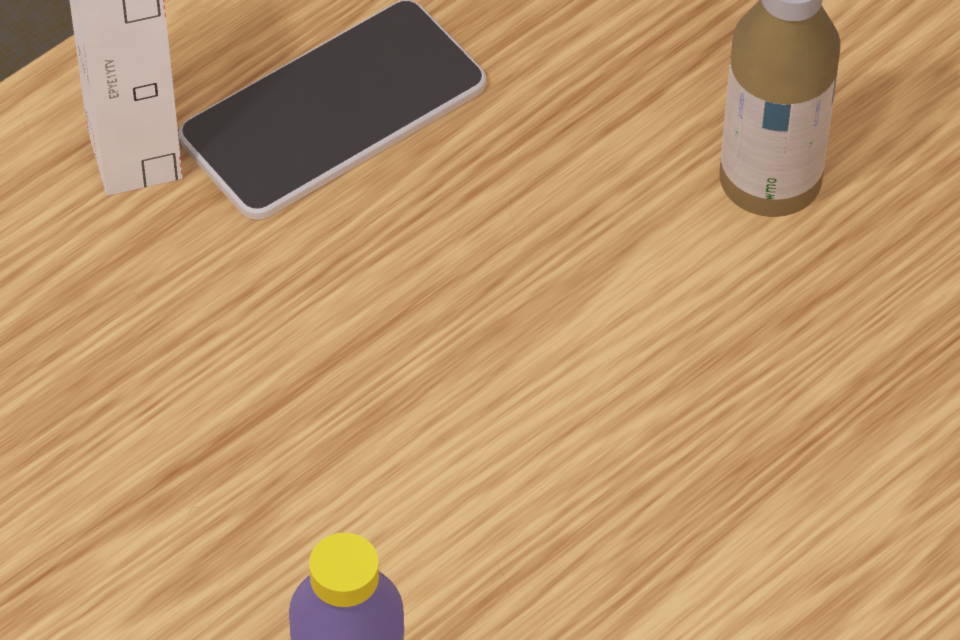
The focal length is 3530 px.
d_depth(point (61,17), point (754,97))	1.19 metres
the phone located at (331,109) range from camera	1.85 metres
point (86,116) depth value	1.84 metres
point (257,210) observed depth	1.81 metres
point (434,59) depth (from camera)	1.87 metres
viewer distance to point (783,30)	1.72 metres
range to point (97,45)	1.73 metres
